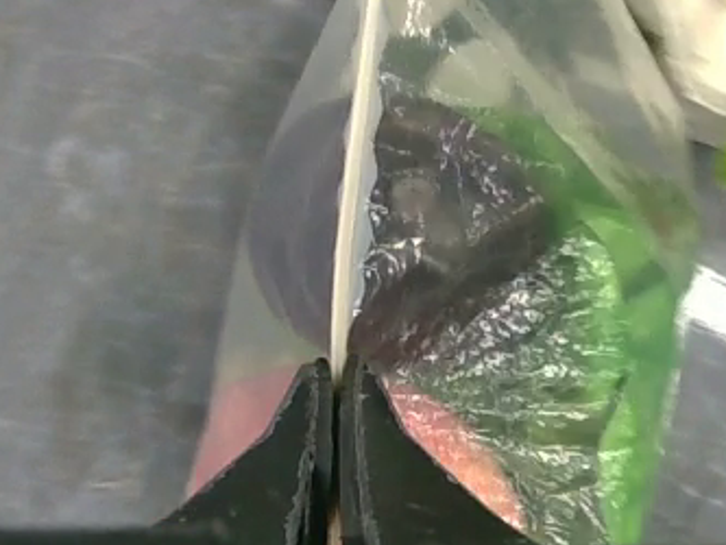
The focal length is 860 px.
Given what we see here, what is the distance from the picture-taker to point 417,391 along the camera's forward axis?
0.537 ft

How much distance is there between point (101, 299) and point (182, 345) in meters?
0.046

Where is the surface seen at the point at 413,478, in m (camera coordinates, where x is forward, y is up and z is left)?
(0.097, -0.023, -0.006)

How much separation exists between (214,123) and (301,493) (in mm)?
347

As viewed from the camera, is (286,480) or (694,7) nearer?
(286,480)

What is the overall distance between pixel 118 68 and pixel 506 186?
30.1 cm

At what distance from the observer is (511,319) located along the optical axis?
0.174 metres

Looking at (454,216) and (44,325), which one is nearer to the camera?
(454,216)

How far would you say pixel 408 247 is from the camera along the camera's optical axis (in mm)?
165

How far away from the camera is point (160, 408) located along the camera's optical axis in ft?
1.301

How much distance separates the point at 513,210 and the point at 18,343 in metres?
0.304

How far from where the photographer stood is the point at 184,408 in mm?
396

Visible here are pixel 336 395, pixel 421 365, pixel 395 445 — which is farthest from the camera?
pixel 421 365

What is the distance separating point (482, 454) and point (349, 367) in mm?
39

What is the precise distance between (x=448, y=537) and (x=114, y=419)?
1.127ft

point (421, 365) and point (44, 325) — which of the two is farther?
point (44, 325)

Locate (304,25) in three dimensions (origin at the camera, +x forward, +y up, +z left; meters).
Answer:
(0.422, 0.122, 0.029)

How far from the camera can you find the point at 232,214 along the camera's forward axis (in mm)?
409

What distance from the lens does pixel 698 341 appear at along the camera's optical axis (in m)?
0.386

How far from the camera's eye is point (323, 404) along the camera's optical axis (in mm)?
127

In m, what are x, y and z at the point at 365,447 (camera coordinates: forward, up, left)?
(0.106, -0.022, 0.000)

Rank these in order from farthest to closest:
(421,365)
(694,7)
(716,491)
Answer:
(716,491)
(694,7)
(421,365)

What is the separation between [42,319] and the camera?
407 millimetres
